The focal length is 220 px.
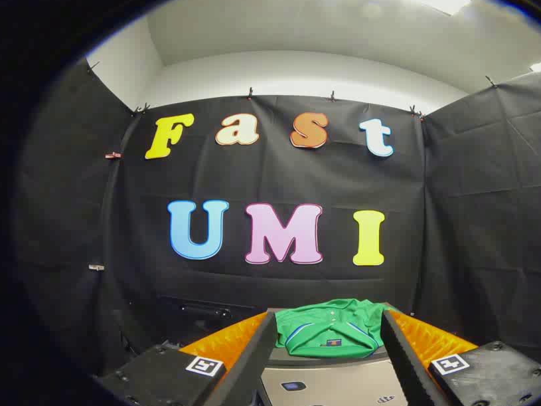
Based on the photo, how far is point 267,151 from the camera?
1.08m

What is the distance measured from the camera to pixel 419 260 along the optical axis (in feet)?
2.79

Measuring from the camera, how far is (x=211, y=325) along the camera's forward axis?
1.863ft

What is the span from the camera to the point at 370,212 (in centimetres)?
93.6

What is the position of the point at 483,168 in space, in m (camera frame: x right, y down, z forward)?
(0.802, -0.192, 0.535)

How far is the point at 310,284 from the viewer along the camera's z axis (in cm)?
89.0

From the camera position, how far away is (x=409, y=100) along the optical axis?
3.776 feet

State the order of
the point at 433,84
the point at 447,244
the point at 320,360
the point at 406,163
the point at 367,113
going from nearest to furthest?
1. the point at 320,360
2. the point at 447,244
3. the point at 406,163
4. the point at 367,113
5. the point at 433,84

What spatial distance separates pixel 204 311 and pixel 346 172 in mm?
911

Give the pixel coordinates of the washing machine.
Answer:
[333,393]

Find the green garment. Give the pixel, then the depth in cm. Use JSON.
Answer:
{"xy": [330, 329], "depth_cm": 35.1}

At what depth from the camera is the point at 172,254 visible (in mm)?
967

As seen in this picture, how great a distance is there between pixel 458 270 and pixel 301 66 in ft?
5.76

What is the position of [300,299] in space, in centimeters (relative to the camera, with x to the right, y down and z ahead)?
(11.2, 48.8, 87.5)

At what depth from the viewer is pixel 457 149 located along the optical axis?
69.1 cm

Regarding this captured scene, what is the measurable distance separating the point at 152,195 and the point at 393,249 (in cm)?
127.1

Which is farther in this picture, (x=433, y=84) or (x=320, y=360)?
(x=433, y=84)

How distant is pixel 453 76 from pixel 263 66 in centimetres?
166.7

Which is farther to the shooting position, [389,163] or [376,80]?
[376,80]
